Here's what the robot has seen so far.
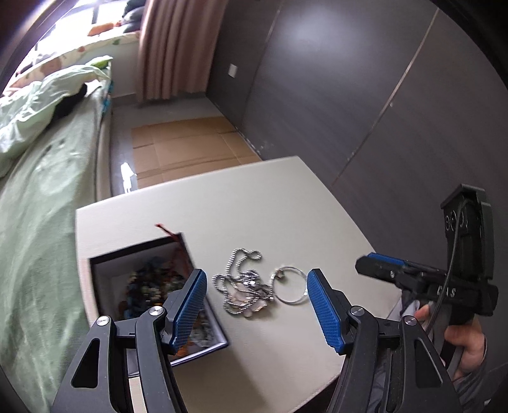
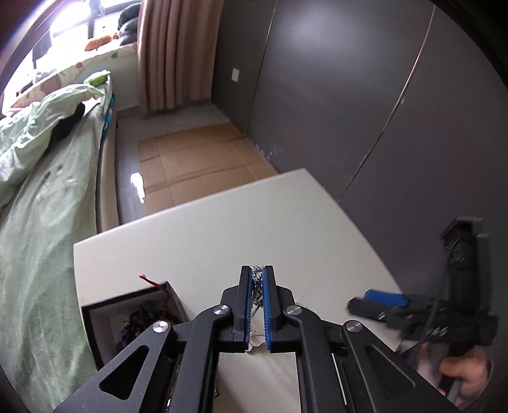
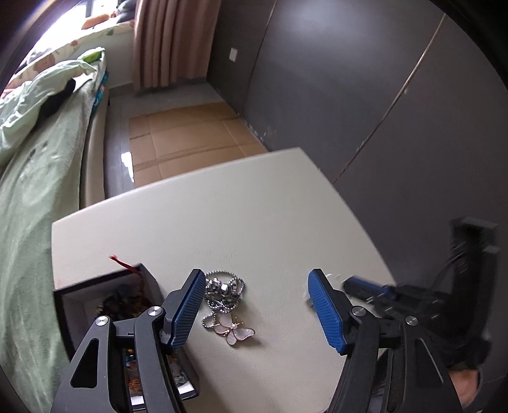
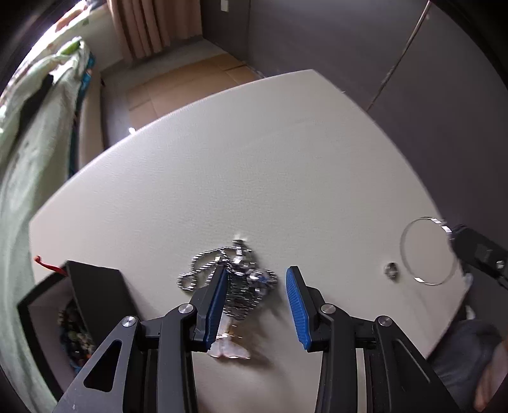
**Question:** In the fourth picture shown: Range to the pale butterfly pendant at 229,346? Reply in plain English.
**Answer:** The estimated depth of the pale butterfly pendant at 229,346 from the camera is 109 millimetres.

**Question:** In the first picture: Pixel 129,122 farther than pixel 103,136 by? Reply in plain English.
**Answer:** The camera's distance to pixel 129,122 is greater than its distance to pixel 103,136 by 443 millimetres.

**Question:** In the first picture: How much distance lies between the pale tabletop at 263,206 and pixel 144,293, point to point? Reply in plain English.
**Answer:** distance from the pale tabletop at 263,206 to pixel 144,293 is roughly 207 millimetres

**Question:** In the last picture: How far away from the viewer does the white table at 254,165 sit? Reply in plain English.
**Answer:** The estimated depth of the white table at 254,165 from the camera is 151 millimetres.

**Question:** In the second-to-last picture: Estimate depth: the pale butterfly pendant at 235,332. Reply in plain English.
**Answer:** The estimated depth of the pale butterfly pendant at 235,332 from the camera is 171 millimetres.

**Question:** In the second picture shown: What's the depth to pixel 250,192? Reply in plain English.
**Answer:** Pixel 250,192 appears at a camera distance of 311 millimetres.

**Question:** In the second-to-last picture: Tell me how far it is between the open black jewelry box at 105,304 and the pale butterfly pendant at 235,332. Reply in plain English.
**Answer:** From the open black jewelry box at 105,304 to the pale butterfly pendant at 235,332 it is 129 millimetres.

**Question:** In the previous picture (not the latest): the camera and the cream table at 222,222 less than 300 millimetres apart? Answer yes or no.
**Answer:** Yes

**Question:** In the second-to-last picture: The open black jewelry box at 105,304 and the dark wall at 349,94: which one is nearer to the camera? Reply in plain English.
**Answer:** Of the open black jewelry box at 105,304 and the dark wall at 349,94, the one in front from the camera's view is the open black jewelry box.

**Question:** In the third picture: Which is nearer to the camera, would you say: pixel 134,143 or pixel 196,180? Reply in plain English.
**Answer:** Checking pixel 134,143 against pixel 196,180, the one with less depth is pixel 196,180.

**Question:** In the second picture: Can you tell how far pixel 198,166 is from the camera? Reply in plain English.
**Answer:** In camera coordinates, pixel 198,166 has a depth of 955 millimetres.

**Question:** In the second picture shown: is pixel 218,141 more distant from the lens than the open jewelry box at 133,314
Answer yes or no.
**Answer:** Yes

